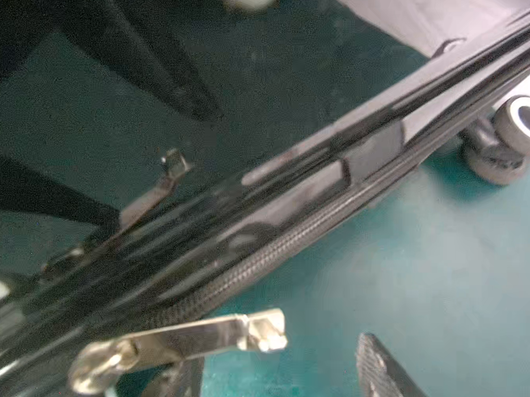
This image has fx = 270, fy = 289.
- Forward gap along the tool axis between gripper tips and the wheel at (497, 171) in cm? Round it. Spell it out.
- seventeen centimetres
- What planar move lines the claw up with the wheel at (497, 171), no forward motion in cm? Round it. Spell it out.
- right twenty-one centimetres, up zero centimetres
